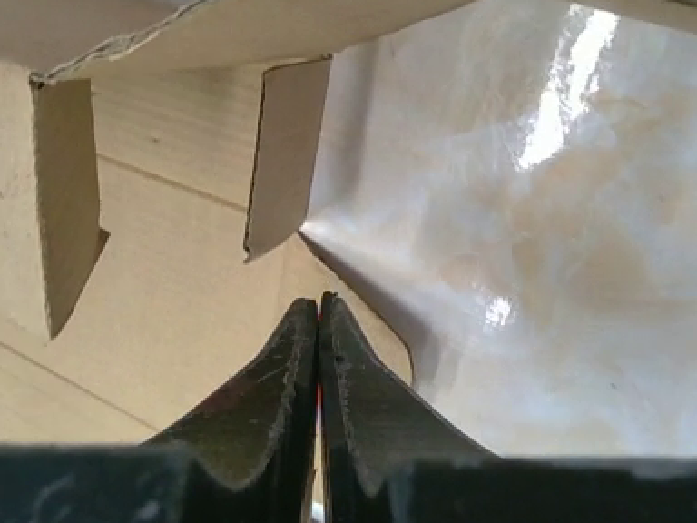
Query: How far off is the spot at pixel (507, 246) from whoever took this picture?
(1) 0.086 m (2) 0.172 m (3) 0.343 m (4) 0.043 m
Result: (2)
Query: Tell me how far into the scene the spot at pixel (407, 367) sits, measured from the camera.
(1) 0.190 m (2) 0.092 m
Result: (1)
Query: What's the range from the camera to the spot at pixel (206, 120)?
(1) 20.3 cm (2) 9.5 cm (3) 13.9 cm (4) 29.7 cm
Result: (1)
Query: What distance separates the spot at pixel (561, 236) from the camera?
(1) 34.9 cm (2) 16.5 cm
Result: (2)
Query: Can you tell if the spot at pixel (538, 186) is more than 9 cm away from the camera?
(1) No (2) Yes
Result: (2)
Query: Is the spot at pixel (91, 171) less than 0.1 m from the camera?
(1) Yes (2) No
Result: (2)
